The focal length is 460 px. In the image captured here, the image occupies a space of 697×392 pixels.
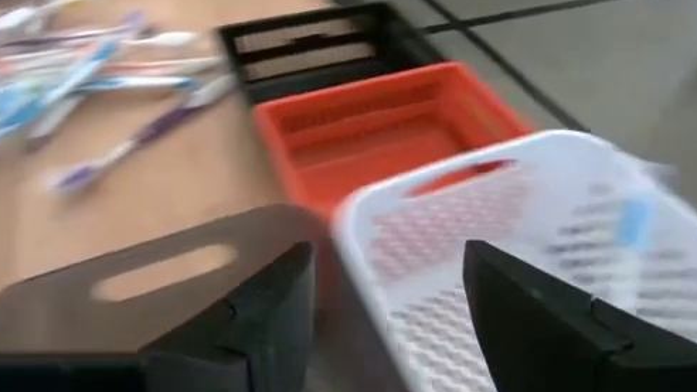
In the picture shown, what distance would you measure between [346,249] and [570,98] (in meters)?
1.925

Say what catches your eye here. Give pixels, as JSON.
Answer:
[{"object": "white basket", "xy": [526, 249]}]

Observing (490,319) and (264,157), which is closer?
(490,319)

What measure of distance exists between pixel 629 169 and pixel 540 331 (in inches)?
7.04

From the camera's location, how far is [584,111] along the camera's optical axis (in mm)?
1787

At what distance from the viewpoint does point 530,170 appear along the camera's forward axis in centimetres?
23.9

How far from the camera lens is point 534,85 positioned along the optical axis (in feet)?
6.172

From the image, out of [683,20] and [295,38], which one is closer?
[295,38]

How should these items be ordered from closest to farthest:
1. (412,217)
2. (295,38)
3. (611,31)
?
(412,217) < (295,38) < (611,31)

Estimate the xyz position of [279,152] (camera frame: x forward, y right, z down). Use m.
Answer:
(0.256, -0.039, -0.025)

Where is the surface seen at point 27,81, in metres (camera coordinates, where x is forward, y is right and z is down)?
(0.359, -0.258, -0.092)

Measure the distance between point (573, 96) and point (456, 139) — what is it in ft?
5.763

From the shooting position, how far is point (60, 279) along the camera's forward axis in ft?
0.572

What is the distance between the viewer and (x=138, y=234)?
284mm

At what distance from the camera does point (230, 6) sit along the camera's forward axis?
48.1 cm

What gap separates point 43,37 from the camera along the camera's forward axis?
1.361 feet

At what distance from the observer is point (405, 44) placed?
373 mm

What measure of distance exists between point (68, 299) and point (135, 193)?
13.6 cm
